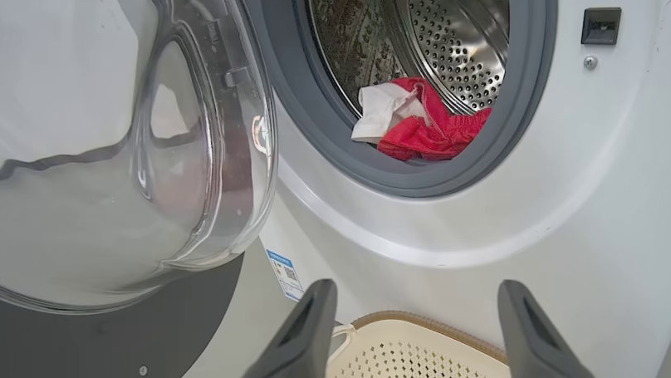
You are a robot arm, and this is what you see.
does the surface at (604, 255) sit further than 50 cm away from the lens
(yes/no)
Answer:
No
I'd like to know the distance between the surface at (660, 119) and the surface at (305, 205). Answer in centimetres.
Answer:
Roughly 41.7 cm in a straight line.
I need the actual distance from the surface at (275, 0) to the surface at (604, 255), not the on-screen one. Answer in centimetres.
Answer:
Best guess: 41.9 cm.
Tell me how much more distant the surface at (305, 272) is than the surface at (660, 119). Answer in centimetres.
Answer:
Depth difference is 43.1 cm.
the camera and the surface at (275, 0) less than 30 cm apart? (yes/no)
Answer:
No
Checking: how far is the surface at (570, 239) from my camera right now (centimetres)?
Answer:
The surface at (570, 239) sits about 30.9 cm away.
The surface at (305, 205) nearer to the lens than the surface at (441, 234)? (yes/no)
Answer:
No
